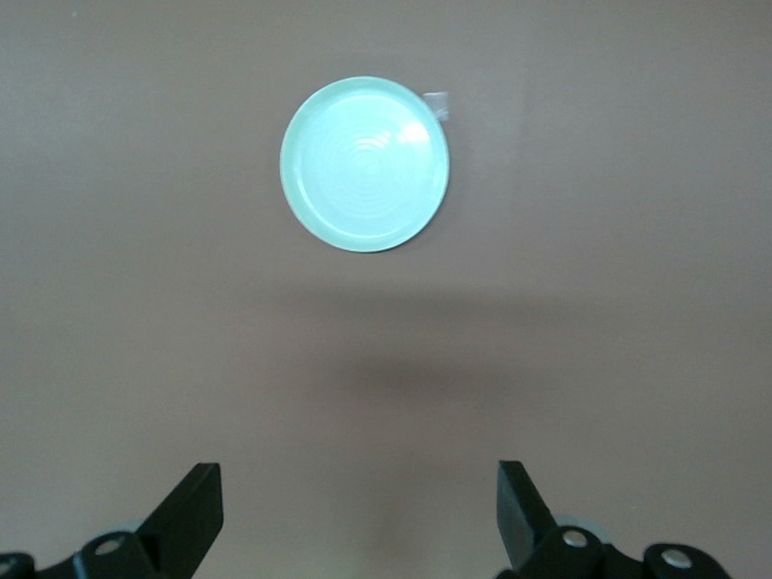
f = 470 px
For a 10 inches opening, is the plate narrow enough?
Yes.
